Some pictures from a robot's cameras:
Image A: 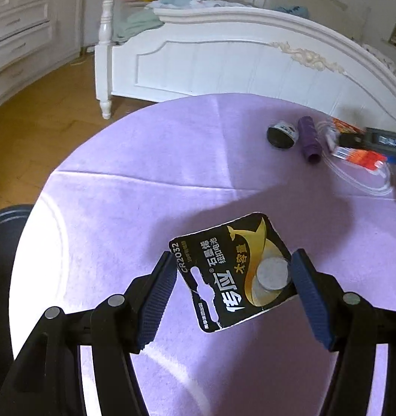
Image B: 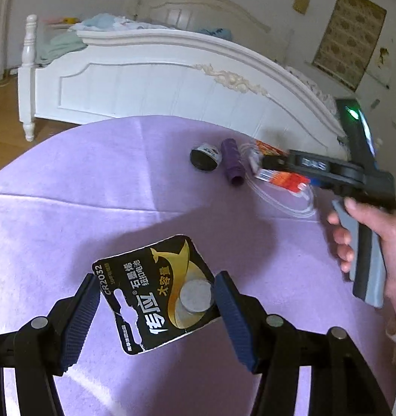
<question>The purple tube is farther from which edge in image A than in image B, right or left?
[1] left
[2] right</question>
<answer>[1]</answer>
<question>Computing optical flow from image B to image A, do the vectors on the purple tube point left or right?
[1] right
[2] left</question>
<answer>[1]</answer>
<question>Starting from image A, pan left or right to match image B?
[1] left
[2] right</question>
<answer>[2]</answer>
